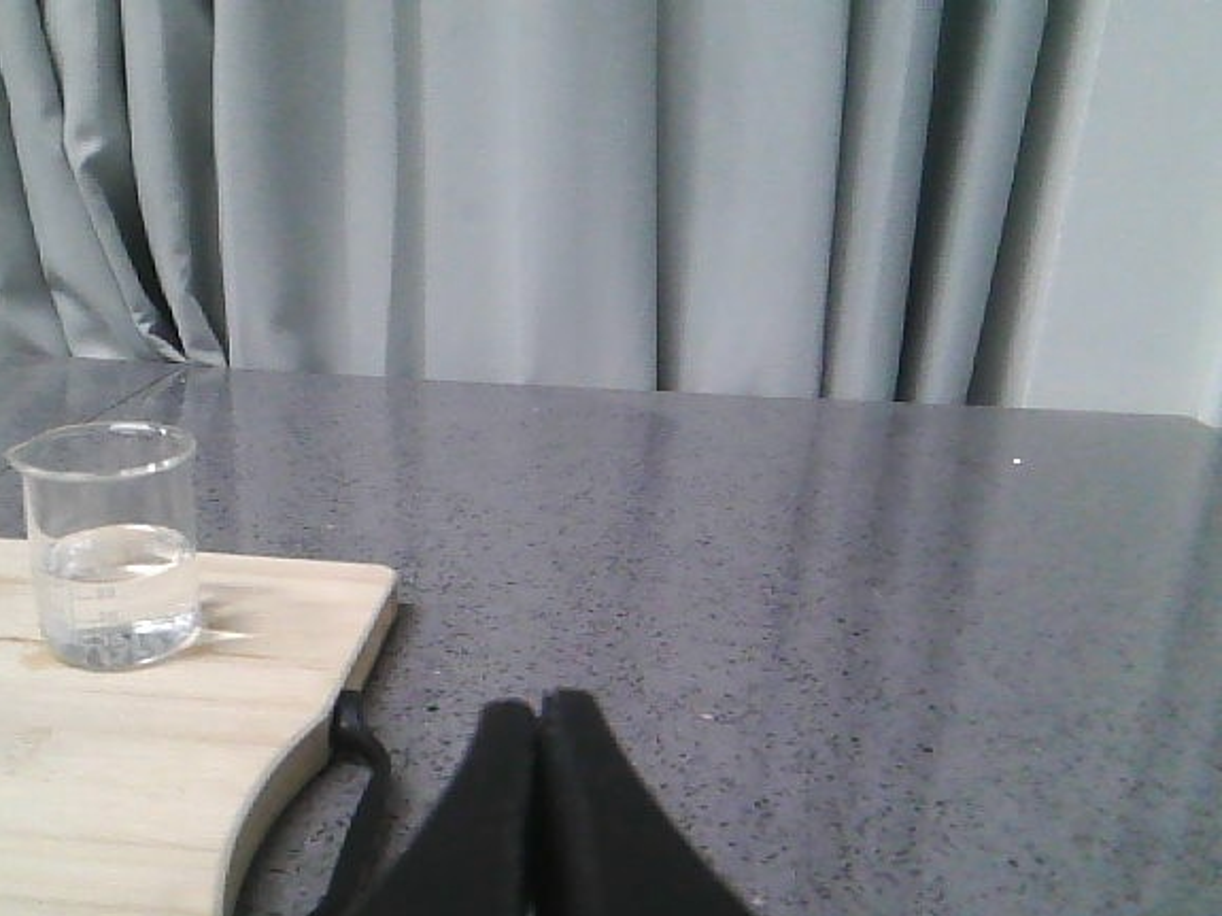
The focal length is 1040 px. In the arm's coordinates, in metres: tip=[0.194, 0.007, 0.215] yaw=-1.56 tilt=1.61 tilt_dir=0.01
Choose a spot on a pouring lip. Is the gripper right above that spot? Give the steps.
Pouring lip: pixel (20, 455)
Spot straight below the gripper: below the image
Gap right in the image ≈ -0.146 m
Gap up in the image ≈ 0.182 m
Image right, in the arm's axes = (cos(yaw), sin(yaw)) = (cos(-1.56), sin(-1.56)) = (0.011, -1.000)
Image up, in the arm's axes = (-sin(yaw), cos(yaw)) = (1.000, 0.011)
Move = gap right × image right + gap up × image up = -0.146 × (0.011, -1.000) + 0.182 × (1.000, 0.011) = (0.180, 0.148) m
Goal = tip + move = (0.194, 0.007) + (0.180, 0.148) = (0.374, 0.155) m
Length of the move = √(0.180² + 0.148²) = 0.233 m
Lined up (within 0.02 m)? 0.233 ≥ 0.02, so no
